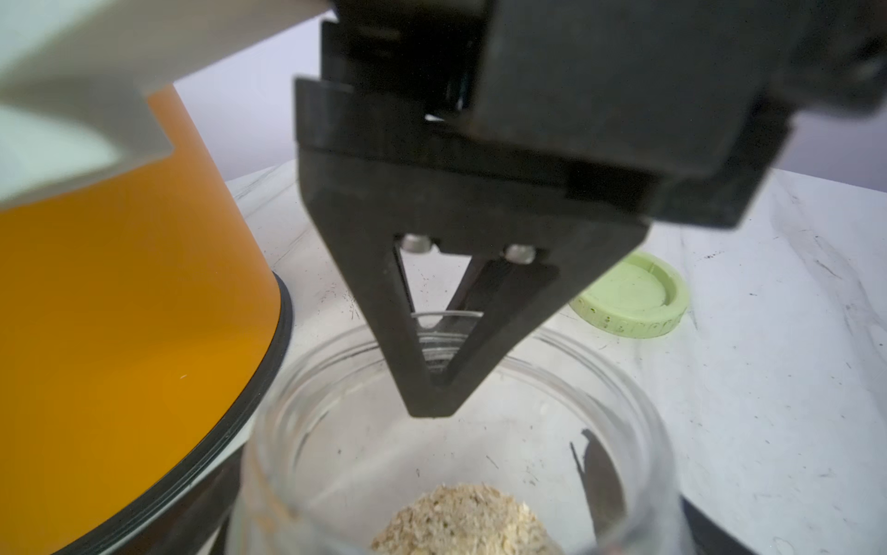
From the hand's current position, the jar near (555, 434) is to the right.
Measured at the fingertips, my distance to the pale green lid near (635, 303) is 19.1 cm.
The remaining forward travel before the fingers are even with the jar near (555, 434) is 5.0 cm.
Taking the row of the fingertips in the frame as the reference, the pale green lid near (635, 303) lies above it.
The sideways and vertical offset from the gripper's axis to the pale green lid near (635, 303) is 14.1 cm to the right and 2.9 cm down.
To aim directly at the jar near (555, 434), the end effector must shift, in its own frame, down.
